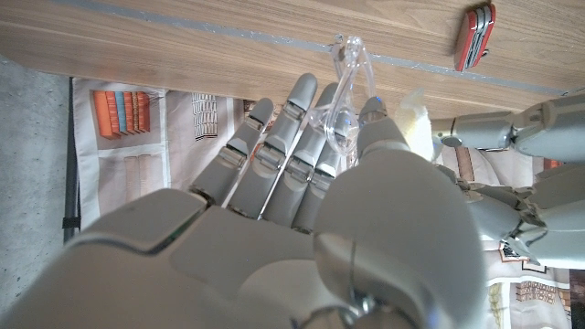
1. Is it more than 19 cm from the camera to point (93,68)?
yep
2. distance from camera to point (293,176)? [cm] A rough figure will do. Digits only.
12
3. What is the depth separation between point (125,21) and point (140,112), the farther of the two? [cm] A rough figure will do. Digits only.
23
4. Range to point (506,260)? [cm] A rough figure will do. Digits only.
70
5. What's the depth of point (115,58) in this frame? [cm] A rough figure will do. Digits only.
41
